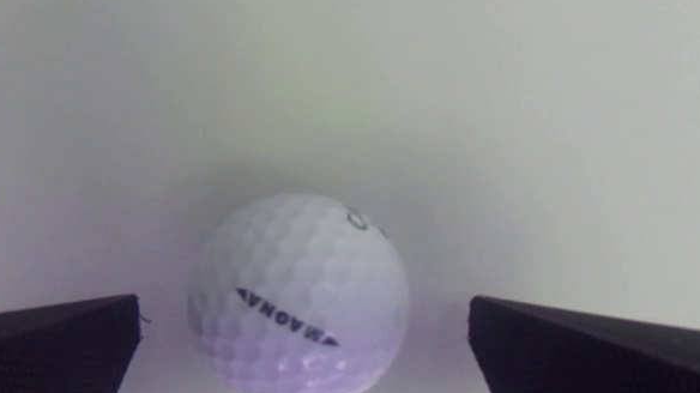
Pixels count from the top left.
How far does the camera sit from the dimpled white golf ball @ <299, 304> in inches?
3.8
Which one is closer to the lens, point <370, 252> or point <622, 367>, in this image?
point <622, 367>
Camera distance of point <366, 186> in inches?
5.3
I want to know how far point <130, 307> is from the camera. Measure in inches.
4.5
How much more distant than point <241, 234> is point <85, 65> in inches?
1.6
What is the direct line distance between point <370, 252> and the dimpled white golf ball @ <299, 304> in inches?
0.7
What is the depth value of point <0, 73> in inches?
5.6
